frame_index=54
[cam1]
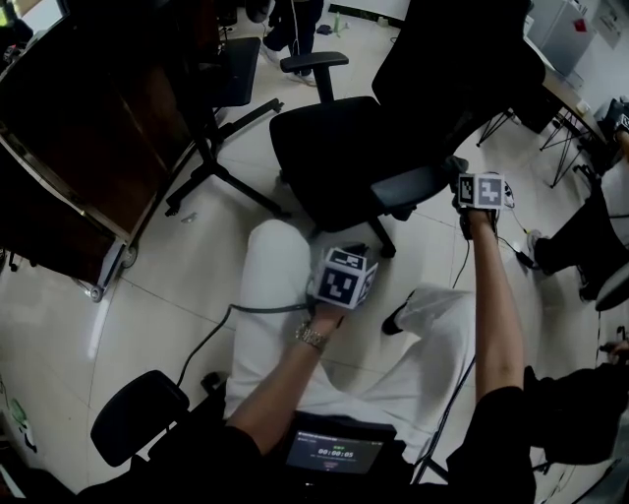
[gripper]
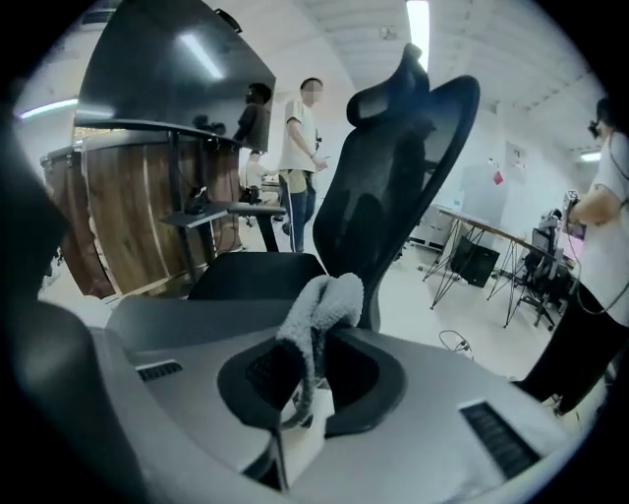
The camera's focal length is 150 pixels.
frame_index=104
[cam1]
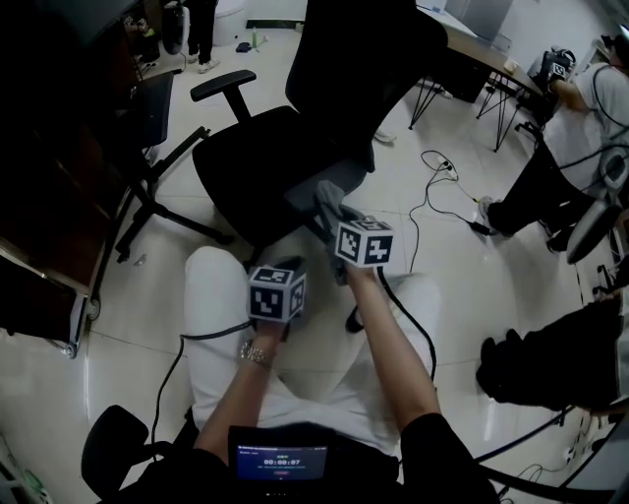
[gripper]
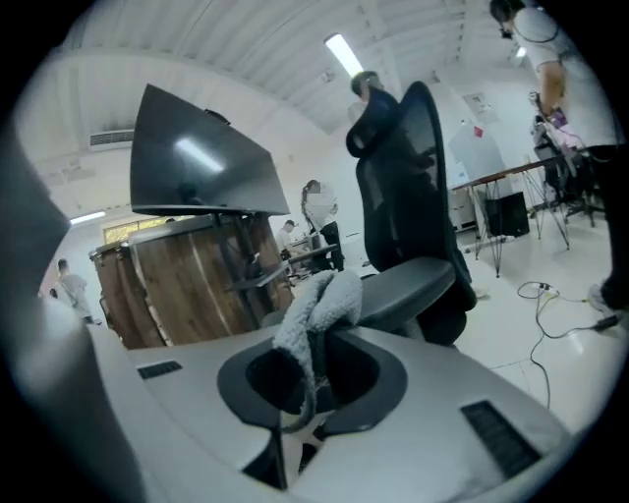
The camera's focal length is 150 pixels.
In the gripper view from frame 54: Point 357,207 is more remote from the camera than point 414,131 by six inches.
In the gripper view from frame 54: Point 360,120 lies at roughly fifteen inches from the camera.
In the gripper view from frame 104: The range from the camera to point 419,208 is thirteen inches.
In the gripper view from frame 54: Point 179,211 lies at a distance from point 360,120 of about thirty-five inches.
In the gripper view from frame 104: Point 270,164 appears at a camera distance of fifty-two inches.
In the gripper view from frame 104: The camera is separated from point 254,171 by forty inches.
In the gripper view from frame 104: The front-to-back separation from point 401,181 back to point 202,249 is seventeen inches.
